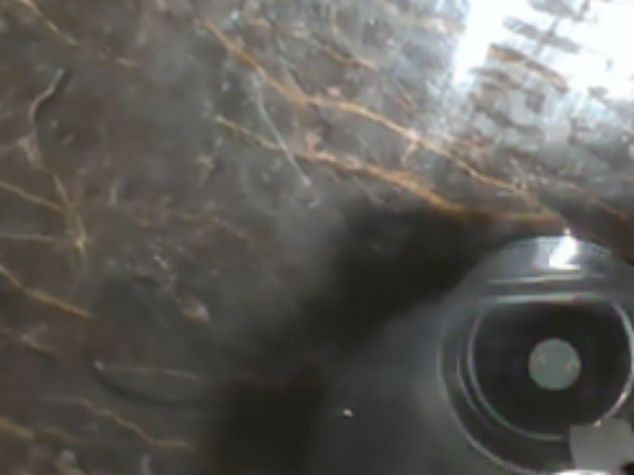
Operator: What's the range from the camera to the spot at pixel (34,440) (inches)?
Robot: Maybe 14.6 inches.
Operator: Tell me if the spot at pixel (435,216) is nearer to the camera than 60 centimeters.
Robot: yes
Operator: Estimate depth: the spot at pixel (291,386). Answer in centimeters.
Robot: About 35.7 centimeters.
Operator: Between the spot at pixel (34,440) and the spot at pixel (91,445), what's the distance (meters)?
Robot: Close to 0.017 meters.
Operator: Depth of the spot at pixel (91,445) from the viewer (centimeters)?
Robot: About 36.9 centimeters.
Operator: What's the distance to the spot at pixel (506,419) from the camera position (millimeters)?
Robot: Close to 350 millimeters.
